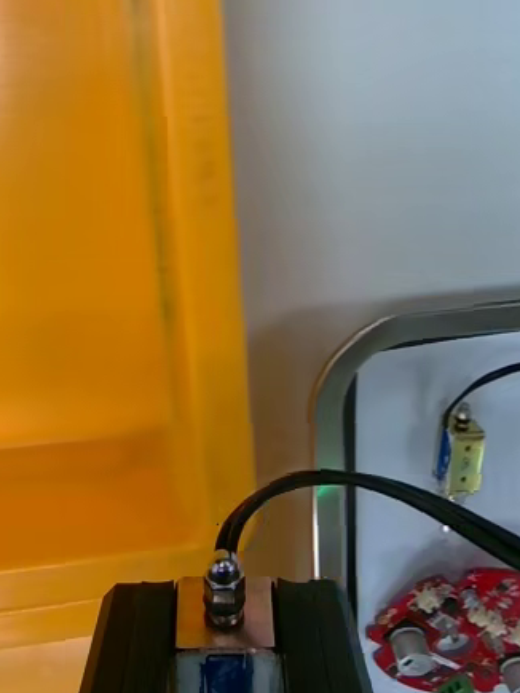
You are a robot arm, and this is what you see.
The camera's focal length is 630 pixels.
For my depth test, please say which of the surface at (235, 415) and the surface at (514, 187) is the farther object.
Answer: surface at (514, 187)
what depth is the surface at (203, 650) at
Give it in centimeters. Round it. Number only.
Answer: 9
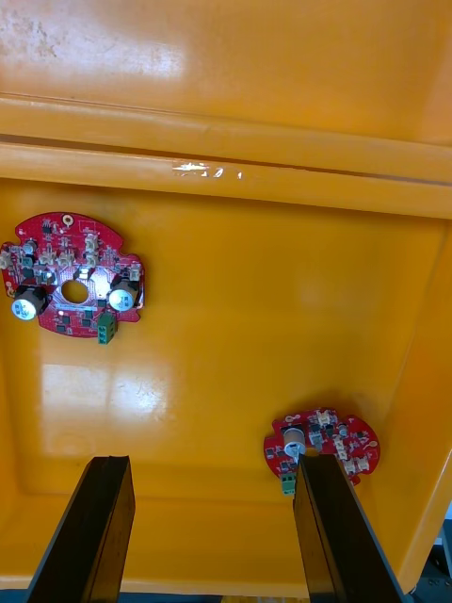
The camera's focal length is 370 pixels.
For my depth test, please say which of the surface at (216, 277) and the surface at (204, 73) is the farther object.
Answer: surface at (216, 277)
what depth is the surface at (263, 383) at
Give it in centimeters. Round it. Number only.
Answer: 28
